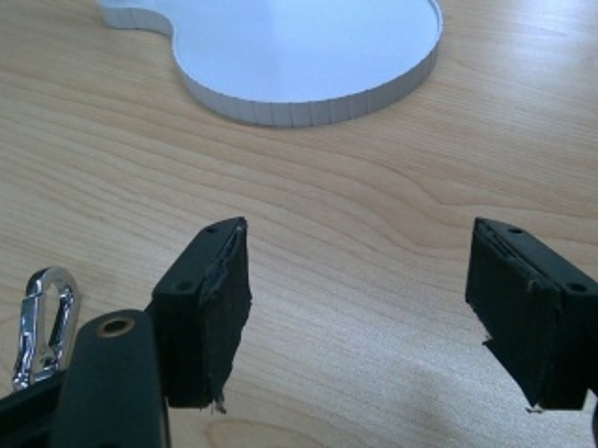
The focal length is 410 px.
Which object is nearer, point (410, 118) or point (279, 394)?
point (279, 394)

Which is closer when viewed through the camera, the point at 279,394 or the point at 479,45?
the point at 279,394

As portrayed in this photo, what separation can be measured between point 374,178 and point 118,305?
123 millimetres

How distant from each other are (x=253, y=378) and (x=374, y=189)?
9.7 centimetres

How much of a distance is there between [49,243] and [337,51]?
179 millimetres

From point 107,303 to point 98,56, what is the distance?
19.5 cm

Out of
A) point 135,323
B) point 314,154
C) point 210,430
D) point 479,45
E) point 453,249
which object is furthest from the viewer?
point 479,45

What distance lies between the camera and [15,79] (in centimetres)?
27.8

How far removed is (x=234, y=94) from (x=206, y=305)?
0.17 meters

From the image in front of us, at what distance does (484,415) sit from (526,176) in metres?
0.11

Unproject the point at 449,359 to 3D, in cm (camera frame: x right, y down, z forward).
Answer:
(5.3, 4.7, 13.9)

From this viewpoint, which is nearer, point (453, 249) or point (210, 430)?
point (210, 430)

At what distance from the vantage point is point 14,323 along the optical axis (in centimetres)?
16.8

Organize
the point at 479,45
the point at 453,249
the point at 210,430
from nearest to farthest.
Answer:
1. the point at 210,430
2. the point at 453,249
3. the point at 479,45

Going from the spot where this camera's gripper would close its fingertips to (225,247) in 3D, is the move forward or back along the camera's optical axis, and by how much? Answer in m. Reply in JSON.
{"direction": "back", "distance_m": 0.026}

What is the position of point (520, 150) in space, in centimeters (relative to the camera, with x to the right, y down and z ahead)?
(10.8, -3.6, 19.1)

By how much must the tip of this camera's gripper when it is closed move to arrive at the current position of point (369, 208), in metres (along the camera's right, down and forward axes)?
(0.016, -0.014, 0.069)

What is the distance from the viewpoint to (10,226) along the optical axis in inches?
7.87

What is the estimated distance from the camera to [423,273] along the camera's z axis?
0.16 m

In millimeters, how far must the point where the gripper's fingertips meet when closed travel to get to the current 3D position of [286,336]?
57

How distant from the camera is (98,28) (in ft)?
1.01

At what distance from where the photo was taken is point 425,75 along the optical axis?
227 millimetres

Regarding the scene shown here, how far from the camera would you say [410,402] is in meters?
0.13

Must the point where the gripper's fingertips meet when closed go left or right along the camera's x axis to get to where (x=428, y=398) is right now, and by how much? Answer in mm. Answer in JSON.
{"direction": "right", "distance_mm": 27}

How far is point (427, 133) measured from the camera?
20.5cm

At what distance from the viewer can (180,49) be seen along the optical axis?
254 millimetres

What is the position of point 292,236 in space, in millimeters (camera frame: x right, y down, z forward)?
(-3, 5, 177)
